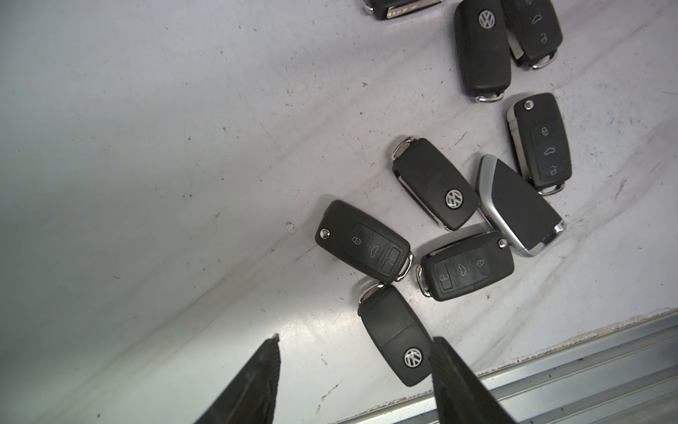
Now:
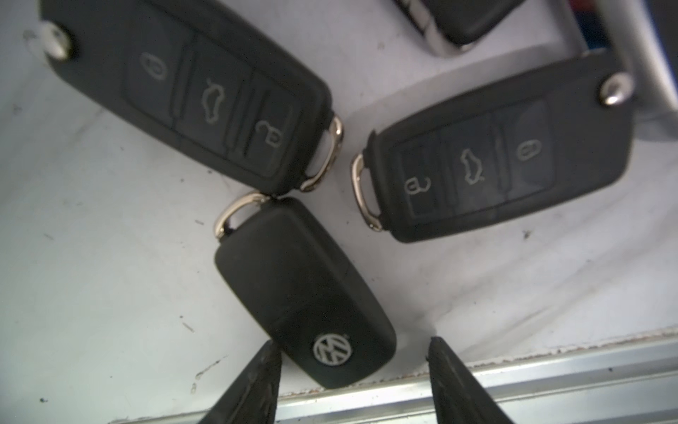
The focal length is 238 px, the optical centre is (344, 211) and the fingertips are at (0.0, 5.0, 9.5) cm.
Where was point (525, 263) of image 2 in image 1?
[490, 311]
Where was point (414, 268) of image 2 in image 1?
[441, 316]
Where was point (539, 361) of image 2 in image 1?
[510, 369]
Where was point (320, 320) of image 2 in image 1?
[407, 341]
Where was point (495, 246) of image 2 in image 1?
[475, 302]
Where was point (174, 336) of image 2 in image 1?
[316, 369]
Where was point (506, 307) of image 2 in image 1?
[487, 335]
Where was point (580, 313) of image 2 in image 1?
[521, 337]
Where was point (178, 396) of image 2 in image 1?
[306, 417]
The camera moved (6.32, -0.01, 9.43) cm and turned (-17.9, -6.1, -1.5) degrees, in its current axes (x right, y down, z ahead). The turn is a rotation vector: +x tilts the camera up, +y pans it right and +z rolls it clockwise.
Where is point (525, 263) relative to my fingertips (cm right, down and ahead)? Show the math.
Same point in image 1: (490, 311)
Lens distortion: small, but non-square pixels can throw off triangulation
Depth by eye ≈ 8.1 cm
Right of the camera = (x - centre x) * depth / focal length = (525 - 344) * 8.1 / 238 = 6.2 cm
Down from the camera = (y - centre y) * depth / focal length = (263 - 211) * 8.1 / 238 = 1.8 cm
Offset = (right, down, depth) - fingertips = (6.2, 1.8, 8.1) - (0.0, 5.0, 9.5) = (6.2, -3.2, -1.4) cm
Is that point where the fingertips would close? no
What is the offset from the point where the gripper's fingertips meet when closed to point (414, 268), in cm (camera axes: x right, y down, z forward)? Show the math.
Same point in image 1: (441, 316)
Lens distortion: small
Without the rotation = (441, 316) rotated by (17.9, 6.1, 1.5) degrees = (461, 241)
Parallax in x = 461 - 414 = 47 px
Pixels from centre = 461 - 344 = 117 px
Depth = (focal length * move right - pixels from centre * move ahead) / parallax = (238 * 6.32 - 117 * 9.43) / 47 = (1504.16 - 1103.31) / 47 = 400.85 / 47 = 8.5 cm
Right of the camera = (x - centre x) * depth / focal length = (414 - 344) * 8.5 / 238 = 2.5 cm
Down from the camera = (y - centre y) * depth / focal length = (268 - 211) * 8.5 / 238 = 2.0 cm
Offset = (right, down, depth) - fingertips = (2.5, 2.0, 8.5) - (0.0, 5.0, 9.5) = (2.5, -3.0, -1.0) cm
Is that point where the fingertips would close? no
